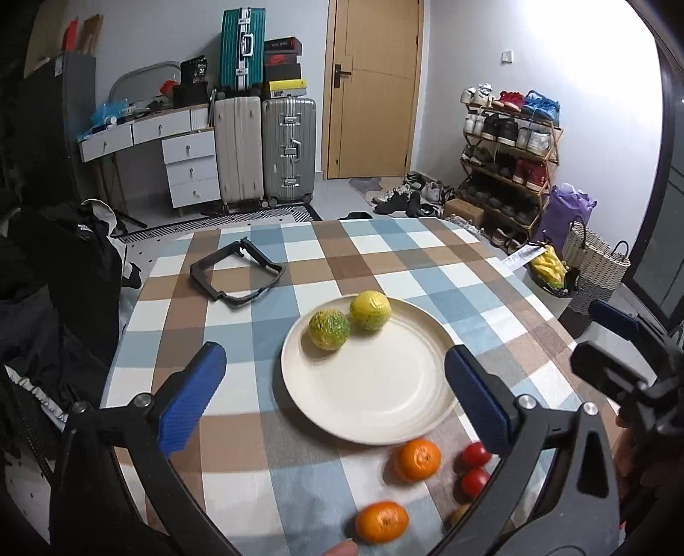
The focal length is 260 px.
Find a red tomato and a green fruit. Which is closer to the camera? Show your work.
Red tomato: at (476, 456), depth ~ 19.3 cm
Green fruit: at (328, 327), depth ~ 31.8 cm
Depths: 19.3 < 31.8
Answer: red tomato
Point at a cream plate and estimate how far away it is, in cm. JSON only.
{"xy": [383, 388], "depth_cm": 29.6}
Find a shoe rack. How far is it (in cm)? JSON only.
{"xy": [533, 157], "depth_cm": 127.2}
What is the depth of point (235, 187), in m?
1.829
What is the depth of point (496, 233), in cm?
163.6
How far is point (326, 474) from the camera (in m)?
0.209
